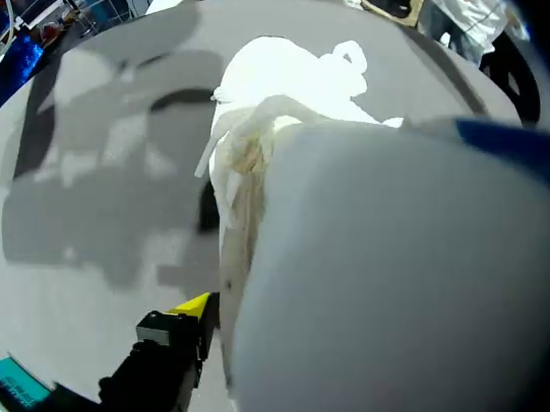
What is the true 3D distance from the point at (166, 253) to the point at (139, 61)? [inches] Answer in JSON.
=> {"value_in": 8.6}
Please tell me the depth of the point at (139, 61) as seen from the camera. [inches] Answer in JSON.
=> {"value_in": 6.6}
How far does the camera sit from the point at (166, 253)? [inches] Answer in JSON.
=> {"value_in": 5.8}
